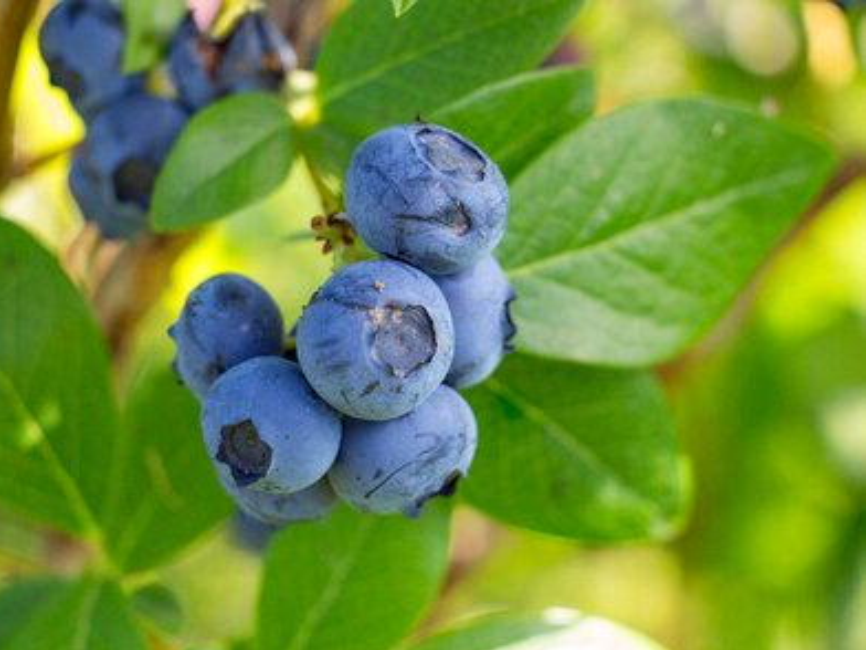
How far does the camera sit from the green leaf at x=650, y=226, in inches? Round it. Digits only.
11

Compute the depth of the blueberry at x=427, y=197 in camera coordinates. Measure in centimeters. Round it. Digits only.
24

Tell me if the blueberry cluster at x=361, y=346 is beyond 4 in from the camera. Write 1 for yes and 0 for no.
1

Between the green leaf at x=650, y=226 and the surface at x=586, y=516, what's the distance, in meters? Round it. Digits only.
0.03

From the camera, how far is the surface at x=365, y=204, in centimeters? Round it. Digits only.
24

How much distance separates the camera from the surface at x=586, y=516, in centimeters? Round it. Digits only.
28

